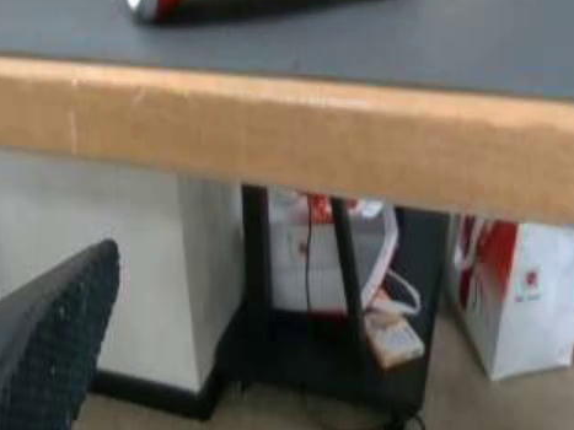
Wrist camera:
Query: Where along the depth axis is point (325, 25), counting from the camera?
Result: Its depth is about 224 millimeters.
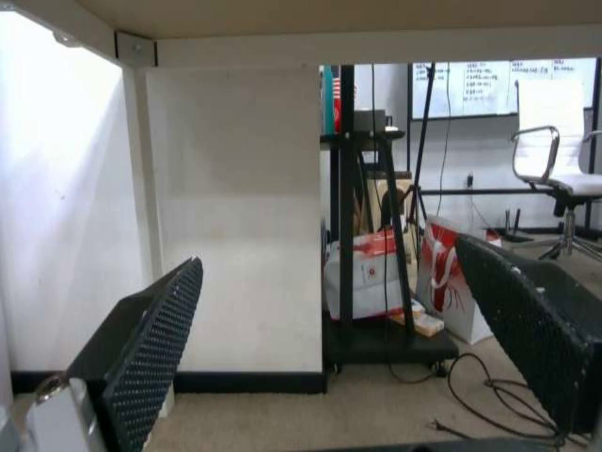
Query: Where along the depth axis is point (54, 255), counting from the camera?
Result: Its depth is about 870 millimeters.
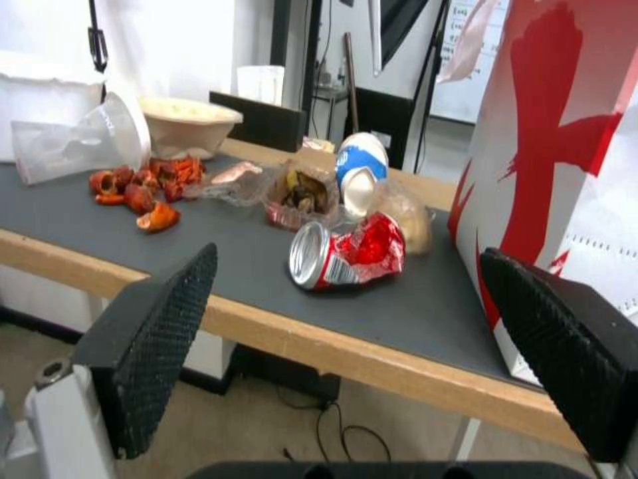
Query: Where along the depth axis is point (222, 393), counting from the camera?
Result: Its depth is about 1184 millimeters.
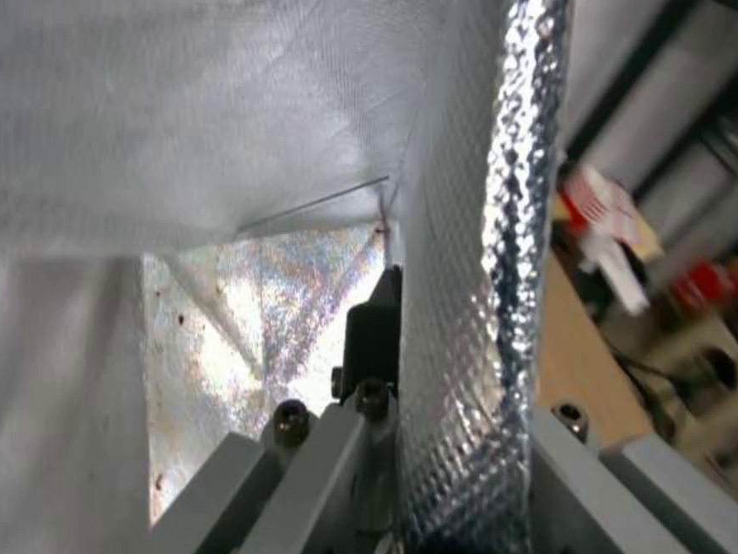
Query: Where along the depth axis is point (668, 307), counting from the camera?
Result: Its depth is about 2134 millimeters.
